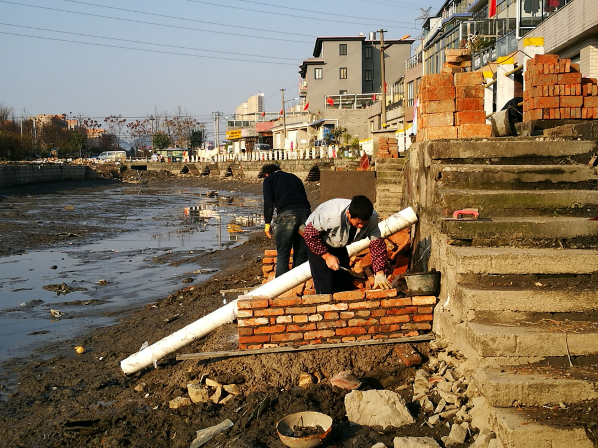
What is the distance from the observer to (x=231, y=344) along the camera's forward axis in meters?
4.69

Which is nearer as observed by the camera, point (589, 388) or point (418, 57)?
point (589, 388)

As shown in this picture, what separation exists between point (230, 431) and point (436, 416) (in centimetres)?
135

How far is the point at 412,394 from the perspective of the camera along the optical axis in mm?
3880

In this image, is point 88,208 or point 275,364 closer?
point 275,364

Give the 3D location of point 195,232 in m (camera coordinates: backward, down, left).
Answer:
(-15.41, 0.26, 2.97)

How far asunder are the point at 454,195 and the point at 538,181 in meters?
0.82

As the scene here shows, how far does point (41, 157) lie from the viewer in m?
55.1

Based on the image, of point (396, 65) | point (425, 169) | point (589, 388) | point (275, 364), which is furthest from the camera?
point (396, 65)

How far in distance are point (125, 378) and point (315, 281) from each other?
1894mm

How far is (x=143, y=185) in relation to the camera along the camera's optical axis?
4360 centimetres

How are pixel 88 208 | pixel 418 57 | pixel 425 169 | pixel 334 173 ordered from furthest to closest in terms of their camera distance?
pixel 418 57
pixel 88 208
pixel 334 173
pixel 425 169

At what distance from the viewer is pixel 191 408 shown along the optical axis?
3.95 metres

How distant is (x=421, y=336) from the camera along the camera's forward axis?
177 inches

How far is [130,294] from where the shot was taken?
825 cm

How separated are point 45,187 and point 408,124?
21.7m

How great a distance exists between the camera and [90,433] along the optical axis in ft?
12.3

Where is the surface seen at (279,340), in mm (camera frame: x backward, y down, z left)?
(-4461, 970, 165)

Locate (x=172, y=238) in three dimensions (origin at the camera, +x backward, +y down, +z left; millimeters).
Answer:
(-14486, 384, 3431)

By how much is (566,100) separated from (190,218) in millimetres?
15312

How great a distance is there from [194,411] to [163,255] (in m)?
7.98

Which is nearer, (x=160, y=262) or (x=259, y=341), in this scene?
(x=259, y=341)

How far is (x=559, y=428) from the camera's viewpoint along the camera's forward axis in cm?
301
